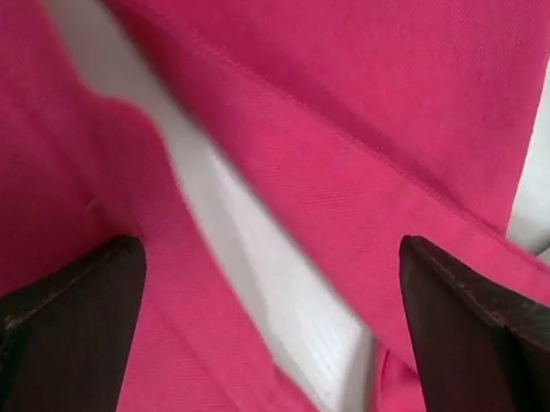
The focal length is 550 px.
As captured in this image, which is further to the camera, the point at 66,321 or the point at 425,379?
the point at 425,379

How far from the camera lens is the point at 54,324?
96 millimetres

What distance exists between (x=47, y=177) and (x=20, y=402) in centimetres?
9.8

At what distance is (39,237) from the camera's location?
0.176 meters

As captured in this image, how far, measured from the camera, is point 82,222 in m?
0.179

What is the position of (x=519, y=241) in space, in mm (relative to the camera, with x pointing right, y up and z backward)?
(127, -18, -281)

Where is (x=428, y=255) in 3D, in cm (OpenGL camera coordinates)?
(3.5, -1.1, -12.3)

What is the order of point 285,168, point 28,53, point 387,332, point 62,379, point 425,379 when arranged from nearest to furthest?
point 62,379 → point 425,379 → point 28,53 → point 285,168 → point 387,332

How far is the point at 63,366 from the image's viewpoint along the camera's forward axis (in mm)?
100

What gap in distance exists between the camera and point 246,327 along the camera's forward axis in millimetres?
231

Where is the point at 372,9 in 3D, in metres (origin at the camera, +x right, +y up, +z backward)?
(0.035, 0.071, -0.194)

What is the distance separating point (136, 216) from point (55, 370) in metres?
0.095

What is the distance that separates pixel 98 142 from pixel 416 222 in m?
0.137

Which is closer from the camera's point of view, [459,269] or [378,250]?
[459,269]

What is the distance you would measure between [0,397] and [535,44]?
225 millimetres

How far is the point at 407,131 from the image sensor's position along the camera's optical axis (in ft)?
0.725

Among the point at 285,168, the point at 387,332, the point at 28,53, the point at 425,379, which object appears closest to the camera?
the point at 425,379

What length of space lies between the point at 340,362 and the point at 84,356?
0.181 m

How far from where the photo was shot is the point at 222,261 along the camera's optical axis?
0.718 feet

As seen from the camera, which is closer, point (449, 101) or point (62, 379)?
point (62, 379)

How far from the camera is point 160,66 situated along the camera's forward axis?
0.581 ft

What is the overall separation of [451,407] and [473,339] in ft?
0.069

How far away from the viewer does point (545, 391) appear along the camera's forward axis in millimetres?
66
